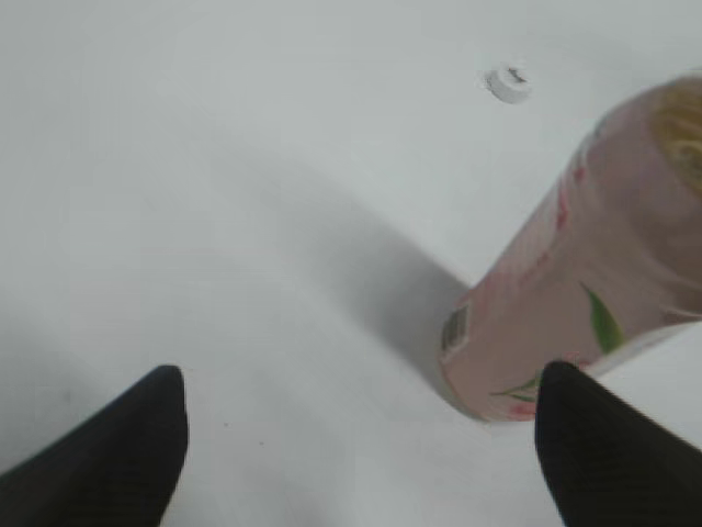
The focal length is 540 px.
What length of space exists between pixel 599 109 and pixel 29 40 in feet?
1.323

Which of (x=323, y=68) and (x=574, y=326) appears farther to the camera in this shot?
(x=323, y=68)

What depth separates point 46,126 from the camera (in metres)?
0.326

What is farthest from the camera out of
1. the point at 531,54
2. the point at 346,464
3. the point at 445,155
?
the point at 531,54

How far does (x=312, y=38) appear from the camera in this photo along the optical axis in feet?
1.316

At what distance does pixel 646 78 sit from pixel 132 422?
46.7cm

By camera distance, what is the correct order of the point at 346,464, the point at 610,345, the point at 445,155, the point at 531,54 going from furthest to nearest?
the point at 531,54
the point at 445,155
the point at 346,464
the point at 610,345

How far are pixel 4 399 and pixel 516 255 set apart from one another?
0.760ft

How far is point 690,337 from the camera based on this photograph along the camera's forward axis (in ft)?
1.027

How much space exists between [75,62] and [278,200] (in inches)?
6.66

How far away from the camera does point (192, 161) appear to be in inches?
12.95

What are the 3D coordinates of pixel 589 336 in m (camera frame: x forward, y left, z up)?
(0.174, -0.076, -0.029)

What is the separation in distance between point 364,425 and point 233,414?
63 millimetres

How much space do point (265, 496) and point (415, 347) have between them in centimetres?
10.3

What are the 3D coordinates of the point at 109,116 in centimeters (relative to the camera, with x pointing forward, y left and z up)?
(33.7, 15.0, 8.0)

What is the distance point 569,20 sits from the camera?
1.509 ft

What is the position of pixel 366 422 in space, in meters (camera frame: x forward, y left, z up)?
(0.263, -0.008, -0.086)

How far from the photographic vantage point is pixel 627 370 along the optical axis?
297 millimetres

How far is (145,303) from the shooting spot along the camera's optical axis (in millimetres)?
278

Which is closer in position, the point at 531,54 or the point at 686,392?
the point at 686,392

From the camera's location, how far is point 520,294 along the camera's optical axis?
19.4 cm

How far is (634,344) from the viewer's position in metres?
0.168

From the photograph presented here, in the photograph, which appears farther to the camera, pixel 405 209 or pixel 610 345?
pixel 405 209
